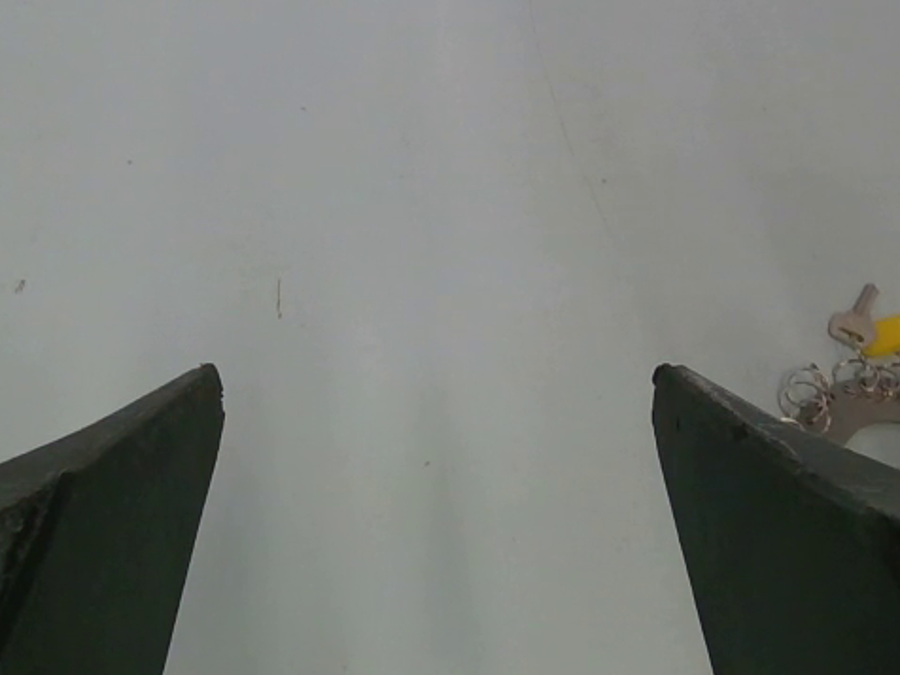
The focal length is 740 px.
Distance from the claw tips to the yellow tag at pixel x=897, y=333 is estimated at 39.7 centimeters.
